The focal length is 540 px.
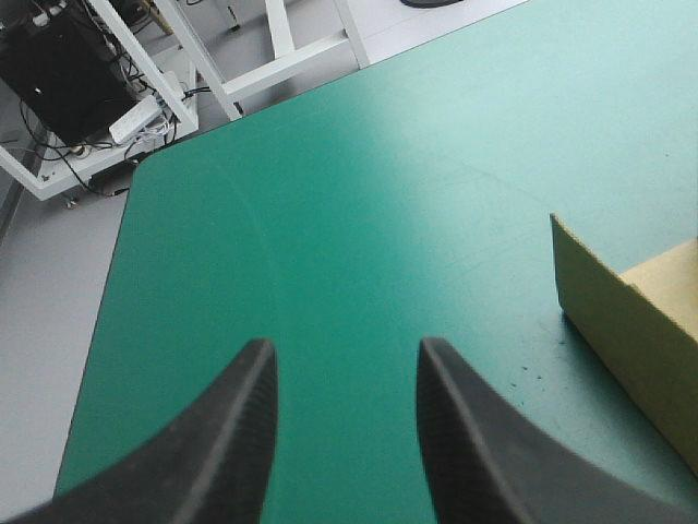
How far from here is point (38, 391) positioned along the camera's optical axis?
7.180ft

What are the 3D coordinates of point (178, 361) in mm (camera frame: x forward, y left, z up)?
(488, 150, -113)

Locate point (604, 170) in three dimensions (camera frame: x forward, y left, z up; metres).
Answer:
(0.451, -0.215, 0.054)

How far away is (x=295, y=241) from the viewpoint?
536 millimetres

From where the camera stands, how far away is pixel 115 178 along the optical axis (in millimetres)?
3126

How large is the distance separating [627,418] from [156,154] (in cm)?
65.8

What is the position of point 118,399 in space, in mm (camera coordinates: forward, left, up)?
(485, 202, -145)

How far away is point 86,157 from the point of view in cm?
306.2

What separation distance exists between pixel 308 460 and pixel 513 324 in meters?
0.17

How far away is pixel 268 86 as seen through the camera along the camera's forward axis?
2.91 meters

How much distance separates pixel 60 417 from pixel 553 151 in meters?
2.14

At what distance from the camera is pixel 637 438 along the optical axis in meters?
0.32

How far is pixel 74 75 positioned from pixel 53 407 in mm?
1652

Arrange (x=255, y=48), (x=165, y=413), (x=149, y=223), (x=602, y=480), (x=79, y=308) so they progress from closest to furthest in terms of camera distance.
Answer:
(x=602, y=480) → (x=165, y=413) → (x=149, y=223) → (x=79, y=308) → (x=255, y=48)

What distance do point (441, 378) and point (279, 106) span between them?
0.67 m

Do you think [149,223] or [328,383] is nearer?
[328,383]

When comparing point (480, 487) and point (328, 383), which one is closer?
point (480, 487)

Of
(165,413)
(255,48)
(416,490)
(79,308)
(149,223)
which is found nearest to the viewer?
(416,490)

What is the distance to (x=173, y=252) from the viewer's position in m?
0.60

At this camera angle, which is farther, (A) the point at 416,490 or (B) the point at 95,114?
(B) the point at 95,114

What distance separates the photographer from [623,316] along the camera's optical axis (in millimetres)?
296

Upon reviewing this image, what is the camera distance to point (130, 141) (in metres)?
2.98

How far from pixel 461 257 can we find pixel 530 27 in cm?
33.3
